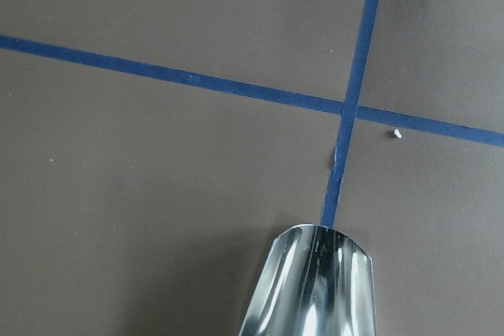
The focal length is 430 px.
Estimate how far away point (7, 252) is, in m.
0.324
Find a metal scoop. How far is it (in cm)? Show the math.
Pixel: (308, 328)
Edges: (250, 304), (373, 304)
Span in pixels = 373 - 250 = 123 px
True span ≈ 8.7 cm
Depth = focal length × true span / span in pixels = 430 × 8.7 / 123 = 30.4 cm
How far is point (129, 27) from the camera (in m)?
0.329
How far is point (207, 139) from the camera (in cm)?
32.5
